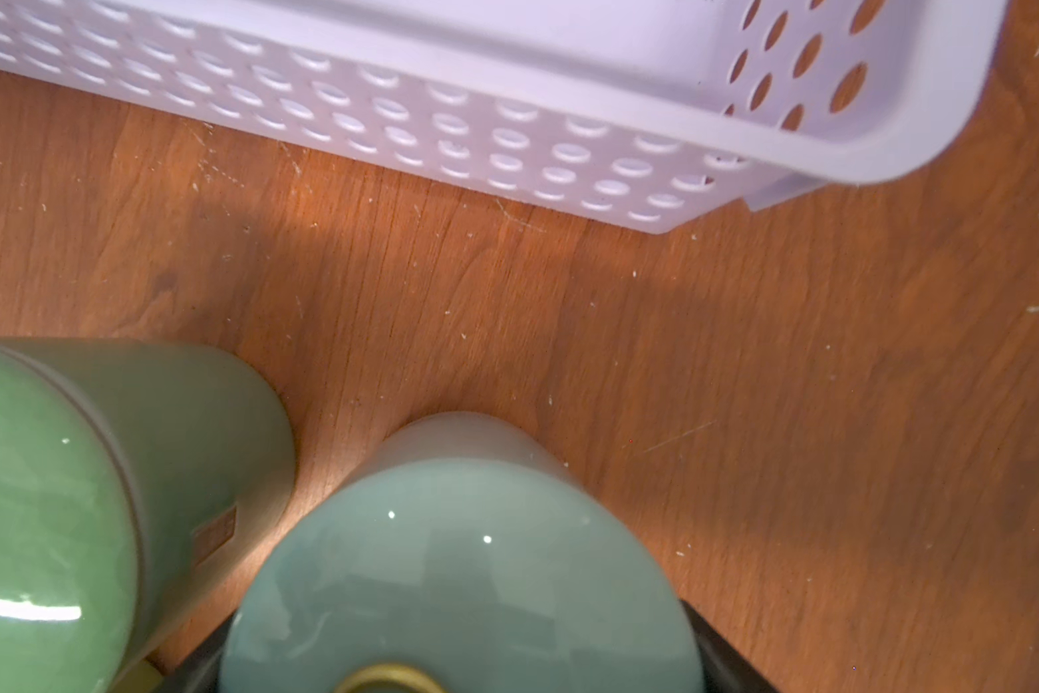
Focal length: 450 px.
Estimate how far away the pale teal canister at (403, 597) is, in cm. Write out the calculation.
Actual span ≈ 6.7 cm
Endpoints: (245, 597), (676, 597)
Span in pixels = 676 - 245 = 431 px
Distance from the camera = focal length * actual span / span in pixels = 450 * 6.7 / 431 = 7.0 cm
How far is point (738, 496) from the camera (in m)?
0.159
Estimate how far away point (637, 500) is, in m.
0.160
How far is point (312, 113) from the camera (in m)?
0.122
